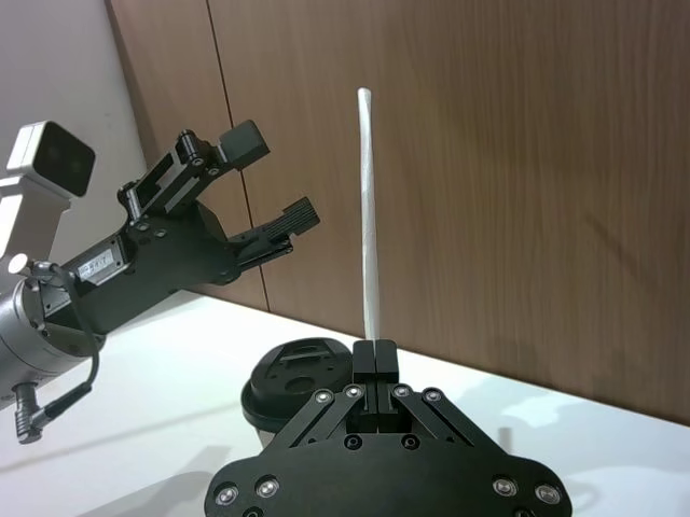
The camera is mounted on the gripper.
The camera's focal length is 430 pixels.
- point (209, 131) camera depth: 622 mm.
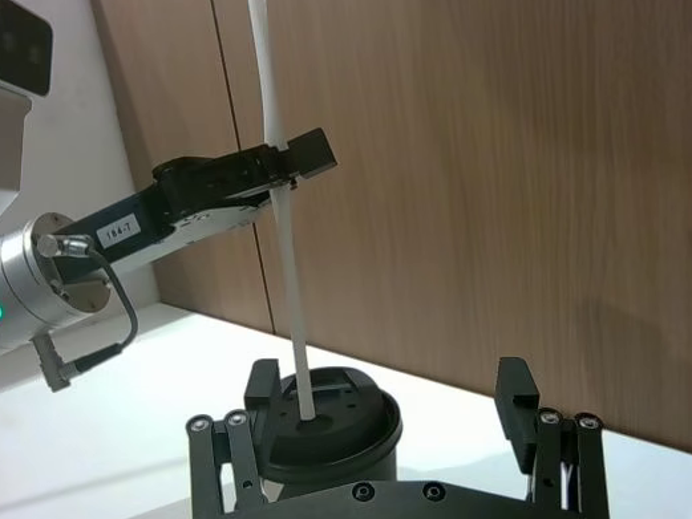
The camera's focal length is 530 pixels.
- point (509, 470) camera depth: 358 mm.
